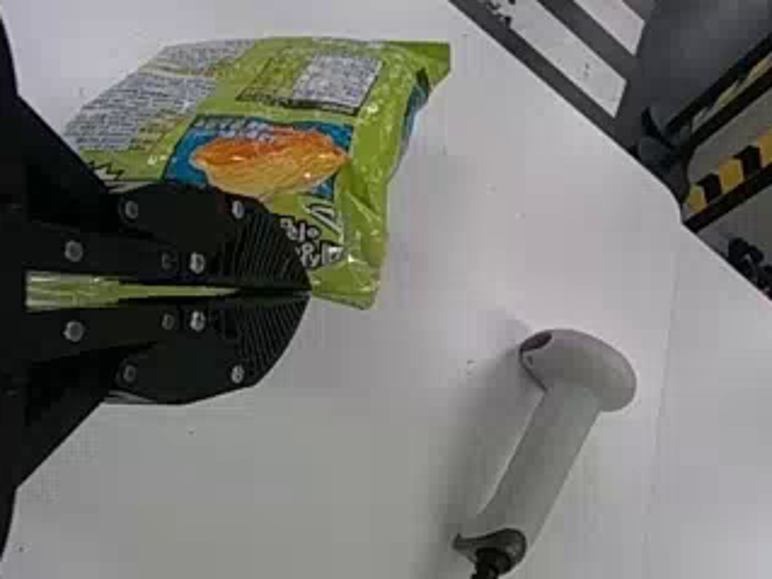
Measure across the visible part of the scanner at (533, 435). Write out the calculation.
Real size: about 14.7 cm
Endpoints: (456, 549), (599, 339)
Apparent size = sqrt((599 - 456)^2 + (549 - 339)^2) = 254 px
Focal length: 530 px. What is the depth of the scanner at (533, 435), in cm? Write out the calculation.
Depth = focal length * real size / apparent size = 530 * 14.7 / 254 = 30.7 cm
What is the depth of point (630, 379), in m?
0.32
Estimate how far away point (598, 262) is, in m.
0.49
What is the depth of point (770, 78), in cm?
192.0
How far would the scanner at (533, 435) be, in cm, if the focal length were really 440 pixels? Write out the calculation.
Depth = focal length * real size / apparent size = 440 * 14.7 / 254 = 25.5 cm
